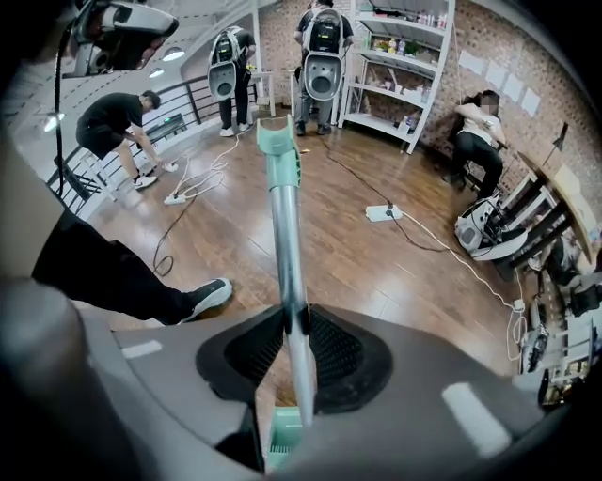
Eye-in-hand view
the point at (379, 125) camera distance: 126 cm
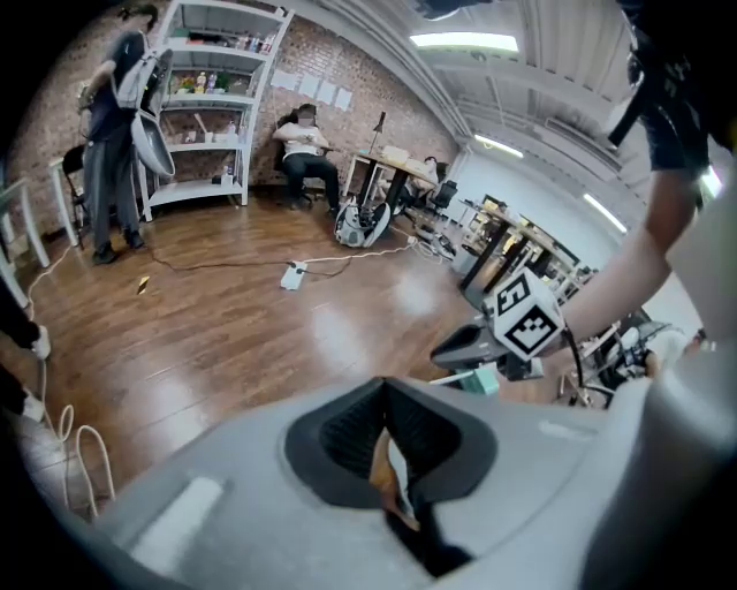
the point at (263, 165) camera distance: 158 cm
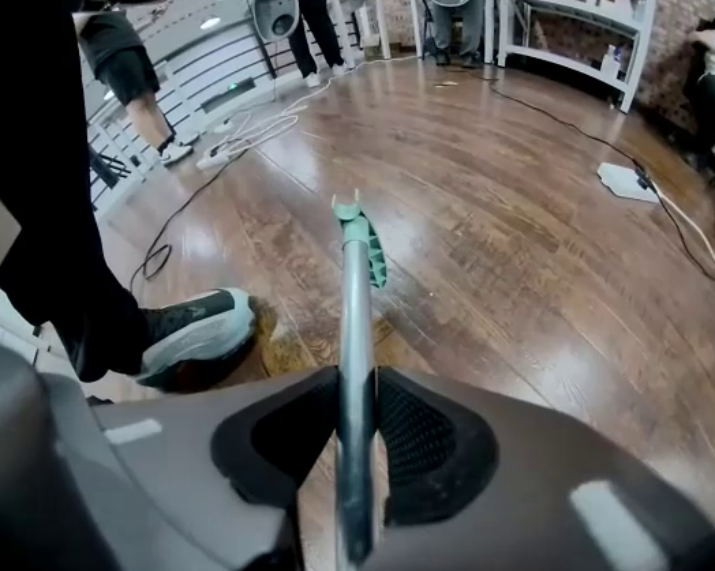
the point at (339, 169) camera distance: 43 cm
